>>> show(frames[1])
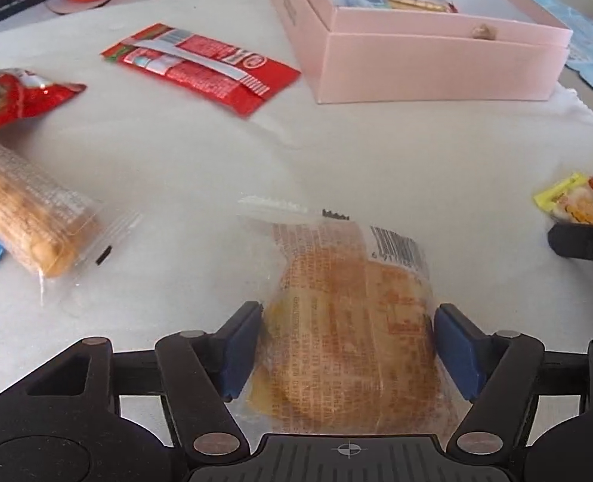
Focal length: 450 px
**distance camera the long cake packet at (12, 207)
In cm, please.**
16.5 cm

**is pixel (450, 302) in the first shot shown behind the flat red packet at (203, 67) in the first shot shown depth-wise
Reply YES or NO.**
NO

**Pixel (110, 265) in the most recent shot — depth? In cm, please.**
19.0 cm

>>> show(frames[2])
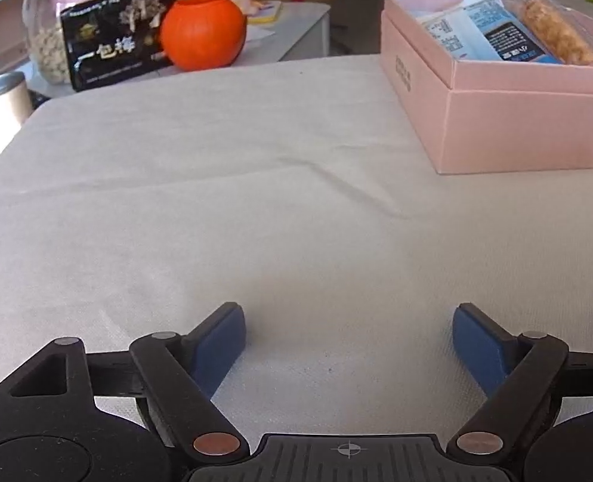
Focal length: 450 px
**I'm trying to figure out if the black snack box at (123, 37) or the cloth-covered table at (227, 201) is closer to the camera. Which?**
the cloth-covered table

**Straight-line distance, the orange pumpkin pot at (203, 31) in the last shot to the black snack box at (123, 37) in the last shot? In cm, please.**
18.0 cm

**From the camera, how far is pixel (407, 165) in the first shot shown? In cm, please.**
24.6 cm

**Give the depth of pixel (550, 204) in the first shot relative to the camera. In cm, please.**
23.3 cm

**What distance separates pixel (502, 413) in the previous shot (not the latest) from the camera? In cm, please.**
6.7 cm

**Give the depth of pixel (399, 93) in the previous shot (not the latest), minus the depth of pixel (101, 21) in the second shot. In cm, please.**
-41.1 cm

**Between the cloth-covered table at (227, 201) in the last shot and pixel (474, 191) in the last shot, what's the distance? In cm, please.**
13.2 cm

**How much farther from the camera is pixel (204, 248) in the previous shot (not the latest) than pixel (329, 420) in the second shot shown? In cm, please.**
6.4 cm

